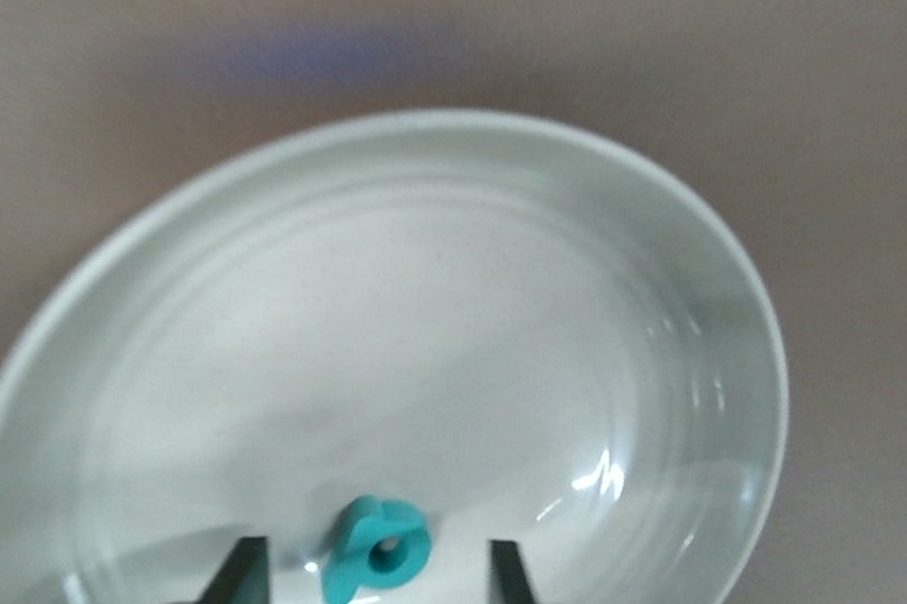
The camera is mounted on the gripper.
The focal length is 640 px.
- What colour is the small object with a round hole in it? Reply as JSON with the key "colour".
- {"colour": "teal"}
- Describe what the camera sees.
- A pale, shiny round dish sits on a plain brownish-grey surface, with part of it cut off by the edges of the photo. A small teal piece with a hole lies in the dish, between the dark tips of a gripper. There is also a blurry bluish patch near the top of the view.
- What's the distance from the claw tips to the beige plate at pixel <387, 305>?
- ~0.070m
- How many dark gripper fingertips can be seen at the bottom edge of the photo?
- There are two dark gripper fingertips in view.
